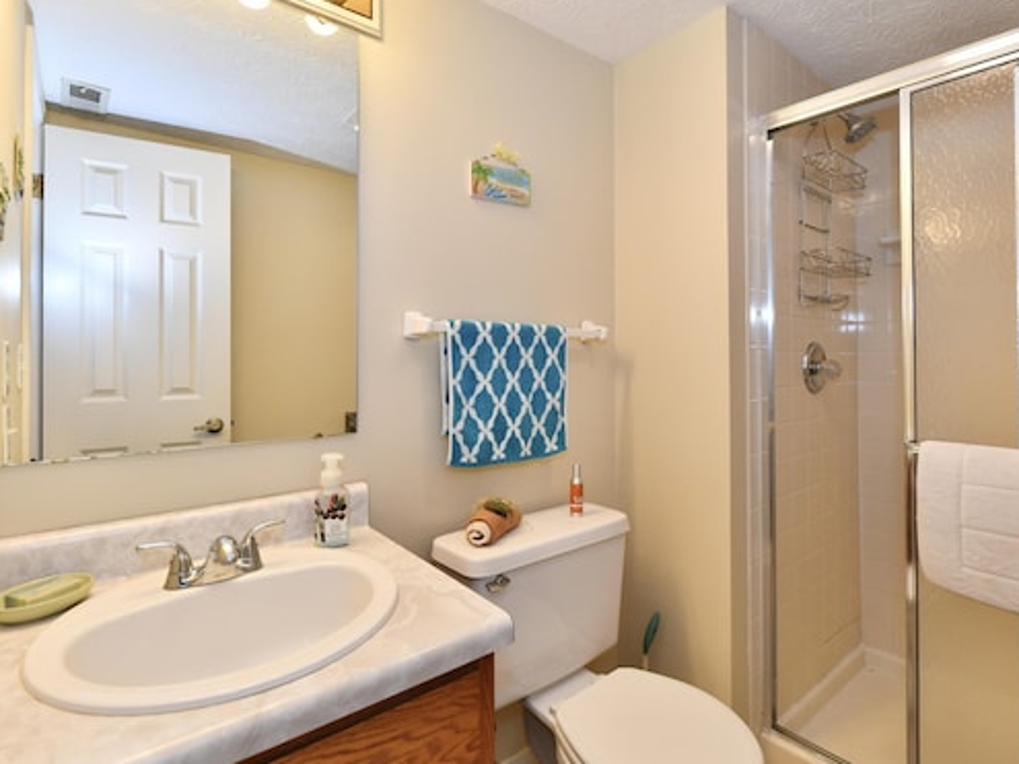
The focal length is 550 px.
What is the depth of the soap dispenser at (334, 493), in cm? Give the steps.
Edge pixels: (330, 452), (332, 547)
Real size ≈ 18.9 cm
Apparent size = √((332 − 330)² + (547 − 452)²) = 95 px
Depth = focal length × real size / apparent size = 550 × 18.9 / 95 = 109.4 cm
